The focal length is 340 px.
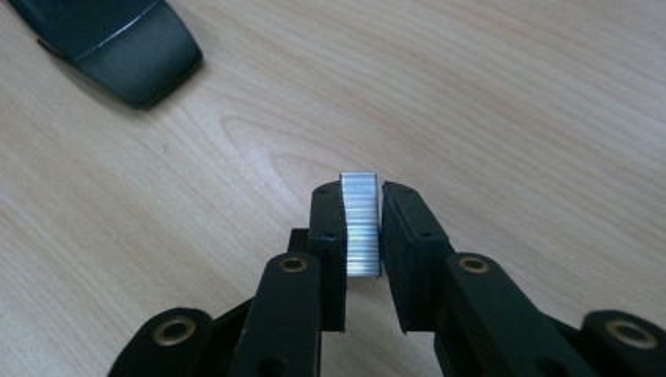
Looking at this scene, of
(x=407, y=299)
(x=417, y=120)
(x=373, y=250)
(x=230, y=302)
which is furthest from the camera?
(x=417, y=120)

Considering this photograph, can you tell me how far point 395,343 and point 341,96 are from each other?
0.325 feet

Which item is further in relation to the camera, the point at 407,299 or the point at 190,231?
the point at 190,231

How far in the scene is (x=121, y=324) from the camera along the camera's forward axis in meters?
0.116

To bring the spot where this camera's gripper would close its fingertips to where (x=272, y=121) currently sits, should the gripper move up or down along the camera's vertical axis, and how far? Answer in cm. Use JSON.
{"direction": "up", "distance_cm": 3.4}

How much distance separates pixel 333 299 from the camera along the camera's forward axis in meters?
0.078

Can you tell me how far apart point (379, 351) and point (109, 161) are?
12.7cm

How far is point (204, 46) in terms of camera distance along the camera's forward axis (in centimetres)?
15.9

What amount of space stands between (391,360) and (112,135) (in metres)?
0.140

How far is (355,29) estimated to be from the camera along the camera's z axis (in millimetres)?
161

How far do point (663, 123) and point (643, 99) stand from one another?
0.041 feet

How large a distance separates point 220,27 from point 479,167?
5.28 inches

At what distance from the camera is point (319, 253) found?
0.076 m

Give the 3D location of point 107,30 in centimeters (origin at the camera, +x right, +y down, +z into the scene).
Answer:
(-9.2, -6.5, 13.9)

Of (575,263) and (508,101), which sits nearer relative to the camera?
(575,263)

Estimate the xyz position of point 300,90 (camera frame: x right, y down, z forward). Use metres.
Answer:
(-0.014, -0.043, 0.149)

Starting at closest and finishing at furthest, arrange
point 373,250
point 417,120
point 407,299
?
point 407,299 → point 373,250 → point 417,120

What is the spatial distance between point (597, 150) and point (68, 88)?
0.227m

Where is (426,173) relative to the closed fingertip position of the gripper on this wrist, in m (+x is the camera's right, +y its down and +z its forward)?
(0.028, -0.012, 0.022)

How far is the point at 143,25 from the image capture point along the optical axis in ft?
0.468

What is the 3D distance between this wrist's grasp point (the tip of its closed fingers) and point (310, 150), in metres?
0.039

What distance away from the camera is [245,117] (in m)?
0.145

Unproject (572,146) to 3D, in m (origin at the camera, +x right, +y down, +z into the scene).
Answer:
(0.098, -0.017, 0.138)

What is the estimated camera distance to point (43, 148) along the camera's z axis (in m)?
0.140

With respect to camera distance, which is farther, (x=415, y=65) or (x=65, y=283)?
(x=415, y=65)

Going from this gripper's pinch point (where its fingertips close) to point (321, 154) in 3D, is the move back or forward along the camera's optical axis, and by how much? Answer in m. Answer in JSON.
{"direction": "forward", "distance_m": 0.026}

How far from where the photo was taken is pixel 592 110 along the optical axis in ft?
0.472
